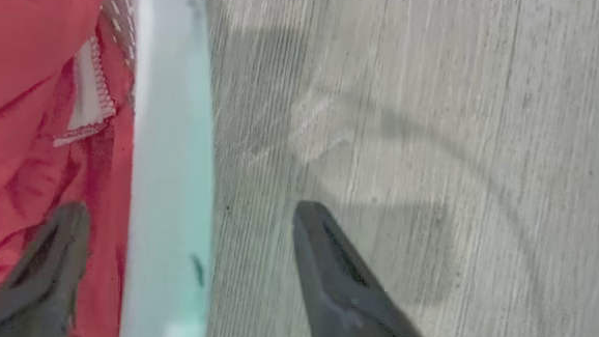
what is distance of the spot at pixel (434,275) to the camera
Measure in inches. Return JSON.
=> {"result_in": 9.7}
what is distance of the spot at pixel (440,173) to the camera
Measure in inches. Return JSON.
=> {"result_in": 9.7}
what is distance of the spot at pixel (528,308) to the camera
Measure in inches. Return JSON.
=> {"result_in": 10.1}
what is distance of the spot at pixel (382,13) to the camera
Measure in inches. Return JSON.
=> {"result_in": 9.3}
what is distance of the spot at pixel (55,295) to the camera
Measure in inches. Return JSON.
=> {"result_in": 3.1}
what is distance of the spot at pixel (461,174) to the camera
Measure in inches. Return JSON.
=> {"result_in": 9.7}
